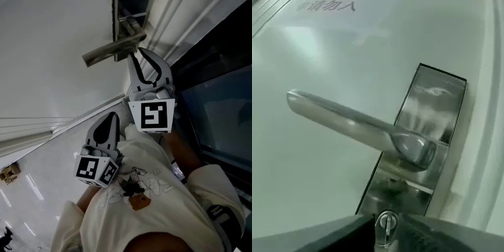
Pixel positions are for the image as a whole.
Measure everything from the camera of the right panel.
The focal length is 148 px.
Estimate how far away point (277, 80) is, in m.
0.208
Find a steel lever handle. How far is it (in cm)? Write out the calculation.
Pixel: (357, 129)
Edges: (354, 139), (365, 114)
Apparent span = √((365 - 354)² + (139 - 114)²) = 27 px
Physical span ≈ 2.0 cm
Distance = focal length × physical span / apparent span = 148 × 2.0 / 27 = 11.0 cm
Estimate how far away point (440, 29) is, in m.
0.213
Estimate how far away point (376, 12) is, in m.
0.232
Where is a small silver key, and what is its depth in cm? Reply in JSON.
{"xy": [386, 228], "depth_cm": 14.4}
